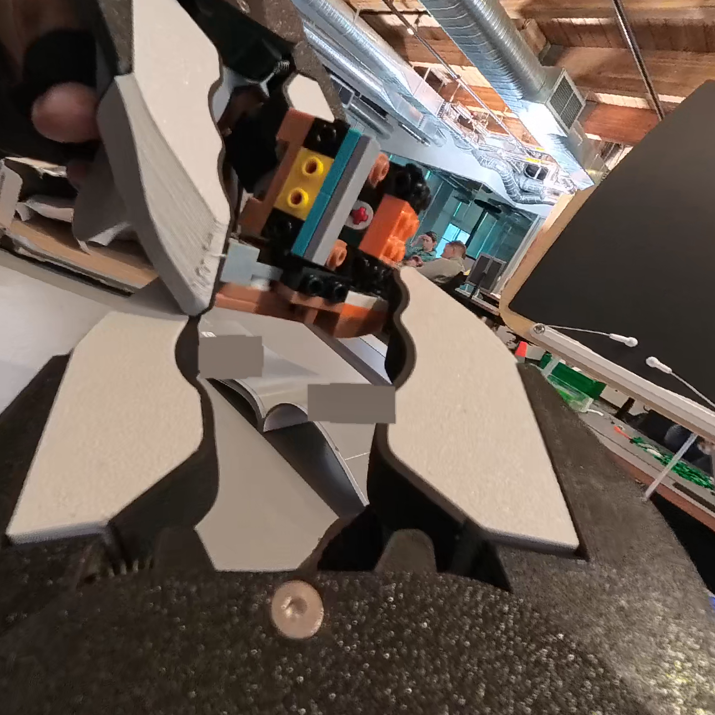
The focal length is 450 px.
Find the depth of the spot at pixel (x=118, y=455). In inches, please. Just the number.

2.7

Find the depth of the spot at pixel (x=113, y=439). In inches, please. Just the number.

2.8

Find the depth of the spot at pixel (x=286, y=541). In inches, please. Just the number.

11.0

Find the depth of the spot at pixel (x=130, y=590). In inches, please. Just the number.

2.0

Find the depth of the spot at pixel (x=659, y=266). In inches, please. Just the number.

21.6

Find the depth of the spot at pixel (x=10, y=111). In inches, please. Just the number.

5.8

